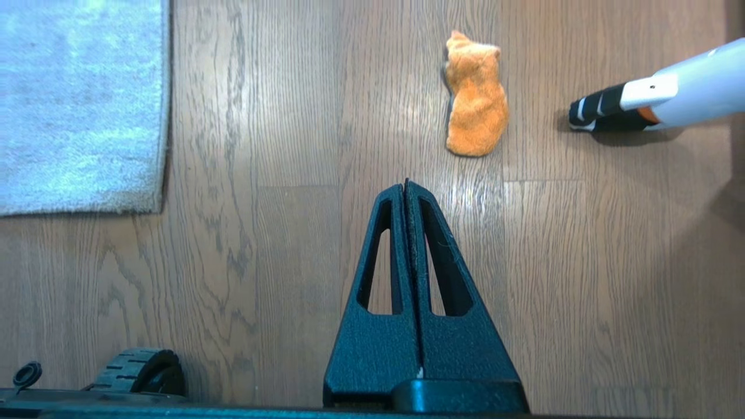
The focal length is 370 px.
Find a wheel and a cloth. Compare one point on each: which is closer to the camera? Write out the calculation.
Wheel: at (143, 370), depth ≈ 47.7 cm
Cloth: at (479, 114), depth ≈ 54.5 cm
Compare the depths: 47.7 < 54.5
Answer: wheel
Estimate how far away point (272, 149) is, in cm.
59.0
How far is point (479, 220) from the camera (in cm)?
57.3
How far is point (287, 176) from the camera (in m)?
0.587
